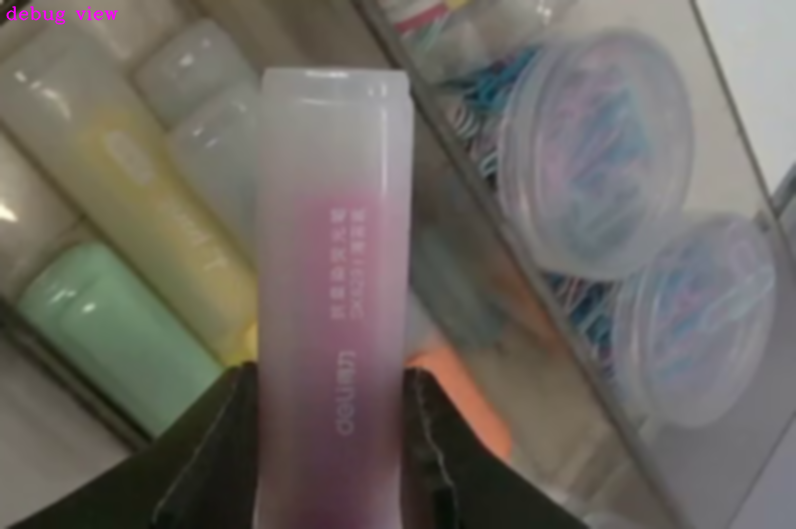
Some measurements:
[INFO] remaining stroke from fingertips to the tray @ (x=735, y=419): 5.1 cm
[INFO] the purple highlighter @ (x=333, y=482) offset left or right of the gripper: 0.1 cm right
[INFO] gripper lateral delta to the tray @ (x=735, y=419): 11.3 cm right
